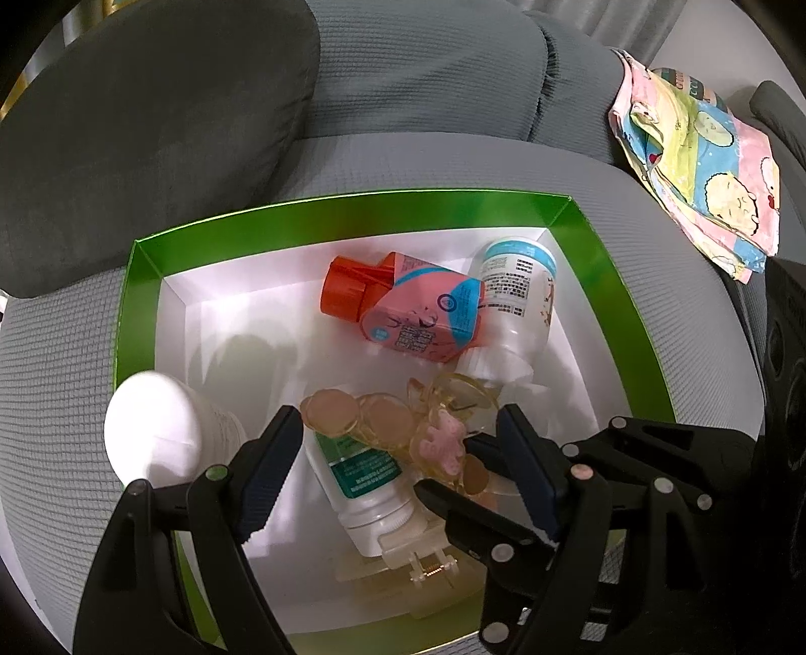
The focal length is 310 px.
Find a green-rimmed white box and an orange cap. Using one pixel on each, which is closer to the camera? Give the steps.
Green-rimmed white box: at (219, 308), depth ≈ 17.2 cm
Orange cap: at (353, 285), depth ≈ 15.0 cm
Depths: 15.0 < 17.2
Closer: orange cap
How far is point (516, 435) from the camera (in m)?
0.095
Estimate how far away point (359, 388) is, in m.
0.172
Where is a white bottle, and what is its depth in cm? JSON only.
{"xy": [519, 269], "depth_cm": 16.7}
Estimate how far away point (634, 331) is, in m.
0.152
